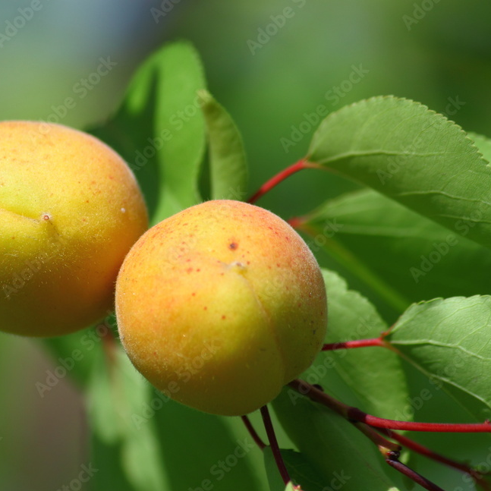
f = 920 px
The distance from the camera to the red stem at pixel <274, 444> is 6.9 inches.
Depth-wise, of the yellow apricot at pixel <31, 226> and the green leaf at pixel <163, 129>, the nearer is the yellow apricot.
